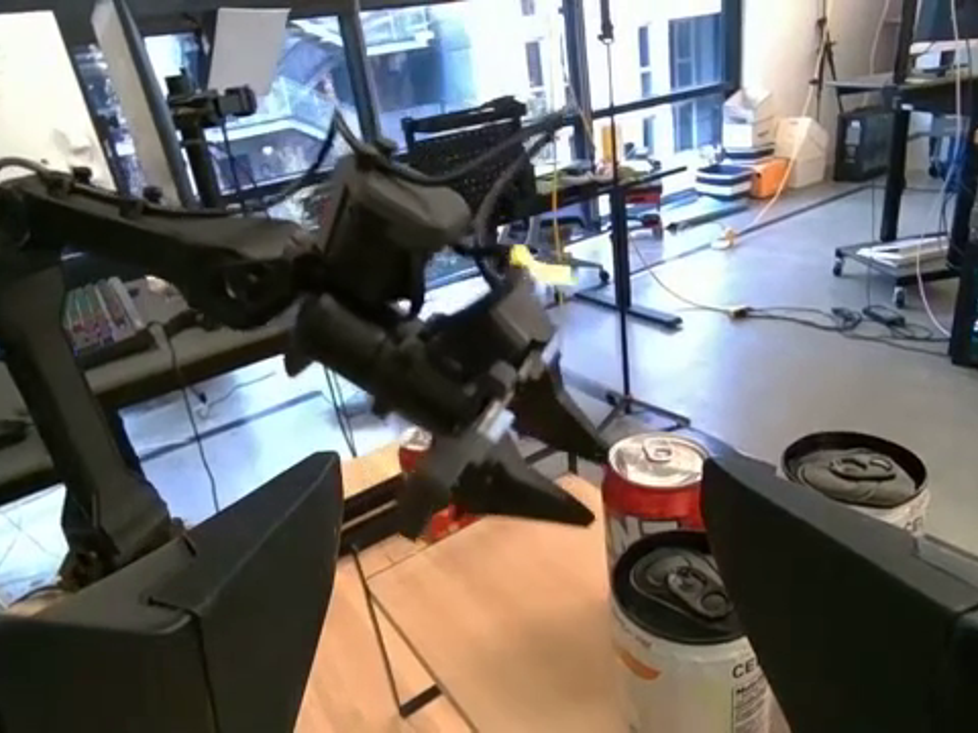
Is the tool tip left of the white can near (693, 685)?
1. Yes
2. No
1
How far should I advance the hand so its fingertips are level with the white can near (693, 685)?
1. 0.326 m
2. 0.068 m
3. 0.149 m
2
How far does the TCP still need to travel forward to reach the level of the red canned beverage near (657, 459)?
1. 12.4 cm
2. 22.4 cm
2
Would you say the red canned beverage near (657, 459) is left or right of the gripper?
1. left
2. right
2
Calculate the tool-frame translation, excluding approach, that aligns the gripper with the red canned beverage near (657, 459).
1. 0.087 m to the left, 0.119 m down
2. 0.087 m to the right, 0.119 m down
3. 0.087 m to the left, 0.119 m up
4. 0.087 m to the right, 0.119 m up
2
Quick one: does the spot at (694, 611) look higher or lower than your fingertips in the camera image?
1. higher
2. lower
2
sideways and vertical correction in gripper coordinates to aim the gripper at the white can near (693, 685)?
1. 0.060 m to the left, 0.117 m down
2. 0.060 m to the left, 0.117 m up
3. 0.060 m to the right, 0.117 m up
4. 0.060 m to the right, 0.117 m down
4
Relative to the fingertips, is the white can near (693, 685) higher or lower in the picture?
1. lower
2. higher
1
